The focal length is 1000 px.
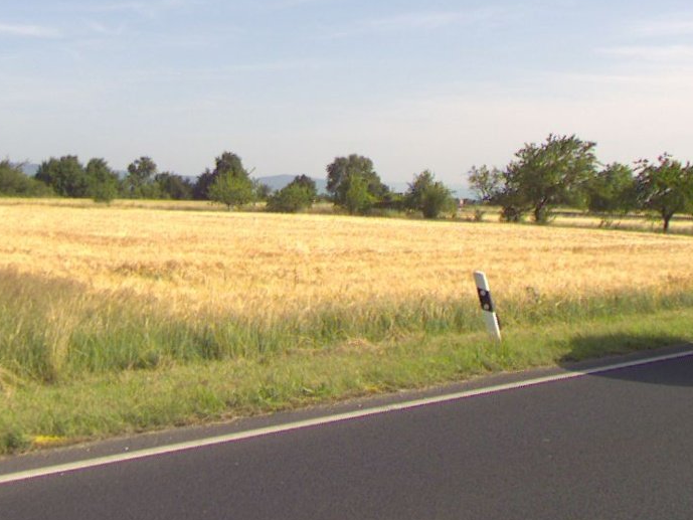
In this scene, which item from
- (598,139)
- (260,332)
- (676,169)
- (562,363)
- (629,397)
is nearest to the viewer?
(629,397)

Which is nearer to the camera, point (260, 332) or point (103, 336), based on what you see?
point (103, 336)

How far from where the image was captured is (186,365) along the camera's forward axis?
36.1 ft

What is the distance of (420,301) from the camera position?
16.1 m

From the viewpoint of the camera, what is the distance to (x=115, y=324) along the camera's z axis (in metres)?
11.3

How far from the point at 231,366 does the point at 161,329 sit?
6.48 feet

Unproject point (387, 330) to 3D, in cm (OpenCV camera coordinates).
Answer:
(53, 97, 1489)

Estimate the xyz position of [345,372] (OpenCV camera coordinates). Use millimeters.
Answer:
(-42, 991, 9375)

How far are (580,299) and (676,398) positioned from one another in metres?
10.5

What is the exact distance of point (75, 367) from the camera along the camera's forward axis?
10.4 meters

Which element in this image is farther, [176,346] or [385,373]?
[176,346]

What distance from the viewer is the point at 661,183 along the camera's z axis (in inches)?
2745

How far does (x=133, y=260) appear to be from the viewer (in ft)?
76.3

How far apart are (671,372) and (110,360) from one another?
582 cm

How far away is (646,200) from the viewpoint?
7091 centimetres

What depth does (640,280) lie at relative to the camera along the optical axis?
2197 cm

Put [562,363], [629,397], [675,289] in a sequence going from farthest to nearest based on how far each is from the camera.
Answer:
[675,289], [562,363], [629,397]

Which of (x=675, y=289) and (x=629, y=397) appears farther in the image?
(x=675, y=289)

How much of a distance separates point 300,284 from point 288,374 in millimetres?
10919

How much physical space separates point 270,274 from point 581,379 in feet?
44.7

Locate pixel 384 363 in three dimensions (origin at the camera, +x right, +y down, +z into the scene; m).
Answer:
(0.33, 0.99, 10.32)

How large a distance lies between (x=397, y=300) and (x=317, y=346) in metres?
4.23

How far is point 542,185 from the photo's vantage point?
260ft
